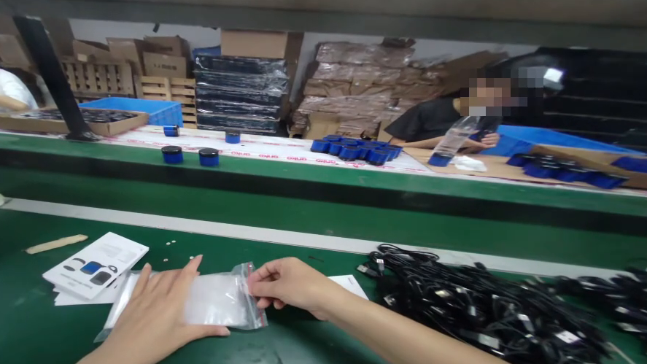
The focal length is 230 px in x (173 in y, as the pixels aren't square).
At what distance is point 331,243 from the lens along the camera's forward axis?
0.42 meters

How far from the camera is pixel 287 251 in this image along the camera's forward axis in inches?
14.95

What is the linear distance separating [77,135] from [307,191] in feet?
2.68

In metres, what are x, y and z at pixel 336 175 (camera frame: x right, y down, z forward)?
(0.031, -0.024, 0.744)

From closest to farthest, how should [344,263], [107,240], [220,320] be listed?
1. [220,320]
2. [107,240]
3. [344,263]

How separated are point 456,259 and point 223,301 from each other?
41.7 centimetres

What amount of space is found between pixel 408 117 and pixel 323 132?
6.315ft

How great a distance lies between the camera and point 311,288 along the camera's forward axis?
21.6 centimetres

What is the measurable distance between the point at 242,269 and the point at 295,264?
8.1 cm

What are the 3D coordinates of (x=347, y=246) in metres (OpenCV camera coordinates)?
(0.041, 0.150, 0.424)

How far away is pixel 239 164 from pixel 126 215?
0.40 metres

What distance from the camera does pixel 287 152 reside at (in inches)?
32.74

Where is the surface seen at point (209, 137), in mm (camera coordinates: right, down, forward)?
(-445, -245, 855)

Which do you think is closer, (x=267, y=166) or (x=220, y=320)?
(x=220, y=320)

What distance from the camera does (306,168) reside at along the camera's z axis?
0.76 m

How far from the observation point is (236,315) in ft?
0.74

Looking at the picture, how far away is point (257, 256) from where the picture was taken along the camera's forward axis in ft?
1.14

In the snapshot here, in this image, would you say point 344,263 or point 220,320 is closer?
point 220,320

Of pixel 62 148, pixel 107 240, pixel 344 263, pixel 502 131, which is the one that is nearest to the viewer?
pixel 107 240

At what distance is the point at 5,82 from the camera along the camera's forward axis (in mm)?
698

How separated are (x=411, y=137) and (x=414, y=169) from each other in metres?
0.48

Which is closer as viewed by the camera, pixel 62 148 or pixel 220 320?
pixel 220 320

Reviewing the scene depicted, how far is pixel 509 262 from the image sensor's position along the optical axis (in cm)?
52.3
